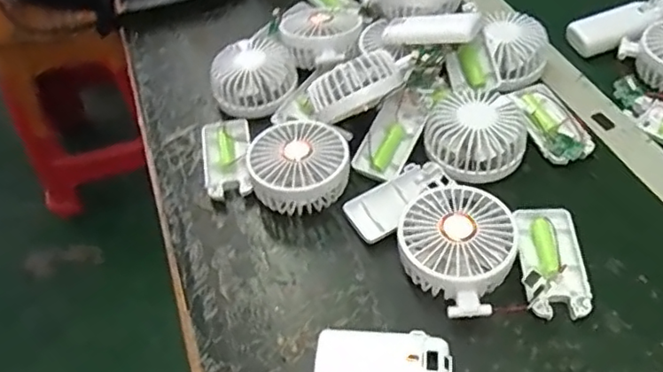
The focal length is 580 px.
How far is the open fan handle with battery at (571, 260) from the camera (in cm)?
44.4
